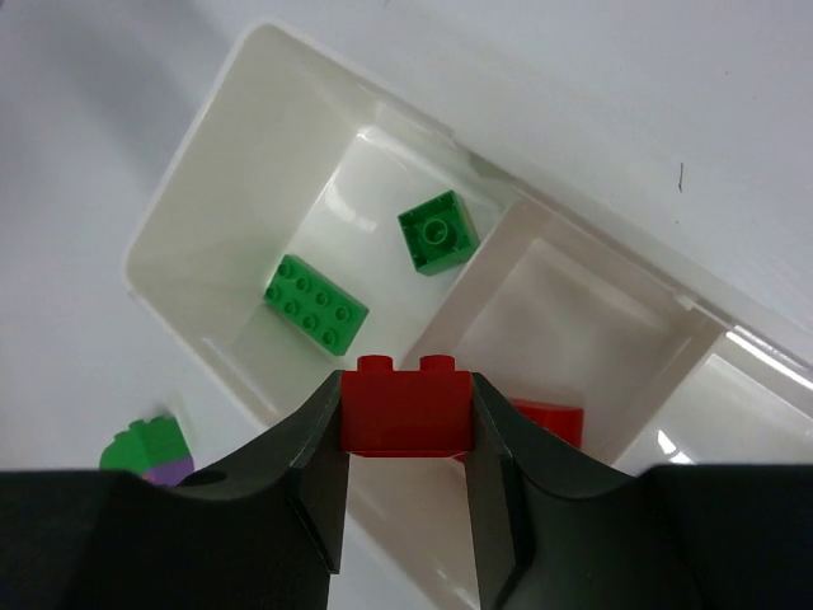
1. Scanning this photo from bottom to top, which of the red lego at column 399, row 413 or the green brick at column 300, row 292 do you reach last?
the green brick
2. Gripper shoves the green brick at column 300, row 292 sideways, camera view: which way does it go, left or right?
left
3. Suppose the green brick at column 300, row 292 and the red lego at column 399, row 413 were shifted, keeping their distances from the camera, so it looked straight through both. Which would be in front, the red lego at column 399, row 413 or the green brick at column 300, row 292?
the red lego
